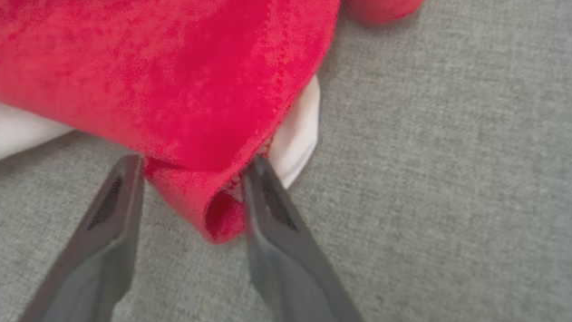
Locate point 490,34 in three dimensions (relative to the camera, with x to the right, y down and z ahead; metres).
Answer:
(0.055, -0.035, 0.130)

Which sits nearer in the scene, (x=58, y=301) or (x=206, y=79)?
(x=58, y=301)

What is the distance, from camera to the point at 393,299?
9.5 cm

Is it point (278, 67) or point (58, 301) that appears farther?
point (278, 67)

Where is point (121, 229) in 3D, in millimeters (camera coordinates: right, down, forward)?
(-32, 13, 81)

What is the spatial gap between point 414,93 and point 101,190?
8.2 cm

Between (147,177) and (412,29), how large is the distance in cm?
8.6

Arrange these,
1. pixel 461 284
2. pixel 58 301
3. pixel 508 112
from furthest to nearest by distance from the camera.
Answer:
1. pixel 508 112
2. pixel 461 284
3. pixel 58 301

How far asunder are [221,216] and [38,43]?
0.062 metres

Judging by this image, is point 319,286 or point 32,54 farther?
point 32,54

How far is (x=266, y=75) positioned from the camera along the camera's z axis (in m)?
0.111

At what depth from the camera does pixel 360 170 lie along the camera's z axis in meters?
0.111

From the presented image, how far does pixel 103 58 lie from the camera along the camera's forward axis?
103 mm

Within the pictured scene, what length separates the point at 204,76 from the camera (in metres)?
0.108

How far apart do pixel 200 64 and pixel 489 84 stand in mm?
73

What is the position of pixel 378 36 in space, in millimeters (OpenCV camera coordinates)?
(26, -36, 133)

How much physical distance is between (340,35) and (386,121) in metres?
0.033

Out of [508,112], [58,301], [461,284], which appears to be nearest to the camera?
[58,301]

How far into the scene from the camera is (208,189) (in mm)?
98

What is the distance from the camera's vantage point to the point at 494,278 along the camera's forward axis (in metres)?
0.096

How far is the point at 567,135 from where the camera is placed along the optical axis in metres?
0.112

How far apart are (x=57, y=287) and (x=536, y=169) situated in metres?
0.103

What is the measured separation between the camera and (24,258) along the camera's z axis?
0.105 metres
